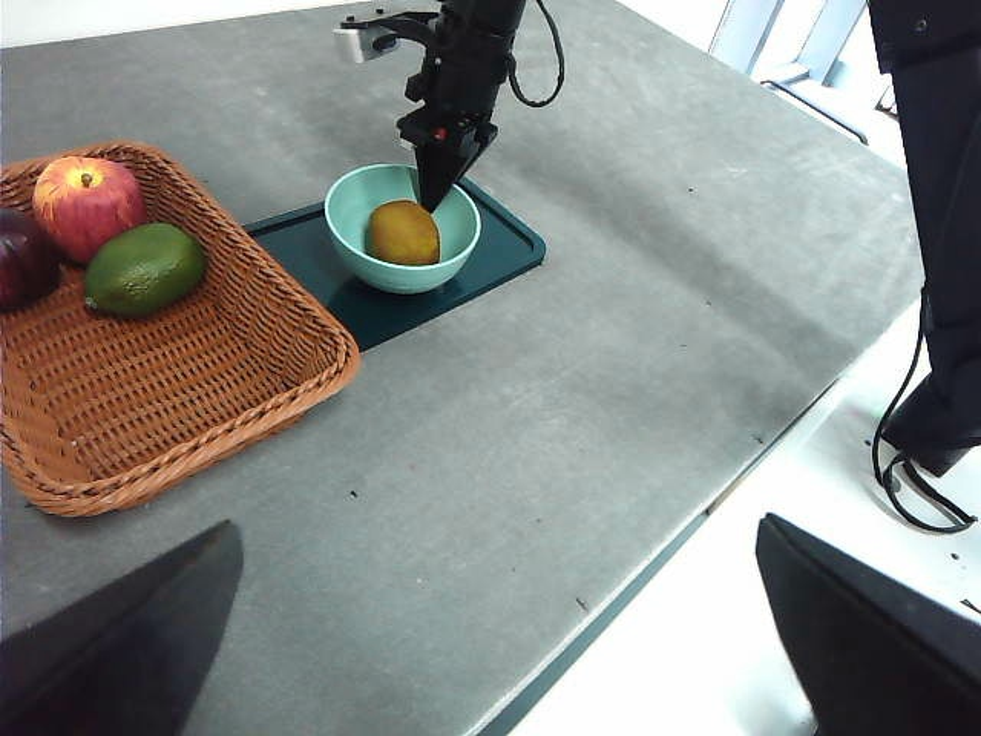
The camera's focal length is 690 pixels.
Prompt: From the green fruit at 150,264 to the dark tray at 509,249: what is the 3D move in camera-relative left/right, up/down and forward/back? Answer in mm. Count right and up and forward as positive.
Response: [239, 43, 185]

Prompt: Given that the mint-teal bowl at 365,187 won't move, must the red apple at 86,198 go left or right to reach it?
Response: right

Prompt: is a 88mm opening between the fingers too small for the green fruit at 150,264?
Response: no

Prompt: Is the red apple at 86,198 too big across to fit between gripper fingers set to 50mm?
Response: yes

